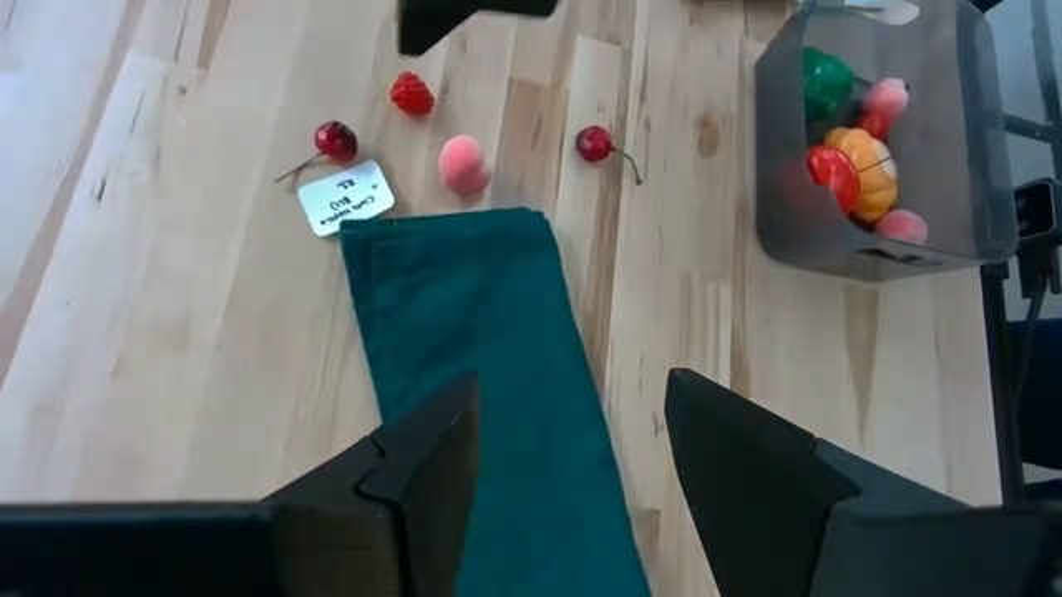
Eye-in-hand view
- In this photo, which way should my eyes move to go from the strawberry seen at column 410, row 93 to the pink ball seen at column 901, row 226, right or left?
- right
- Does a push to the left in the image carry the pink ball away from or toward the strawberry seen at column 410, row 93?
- toward
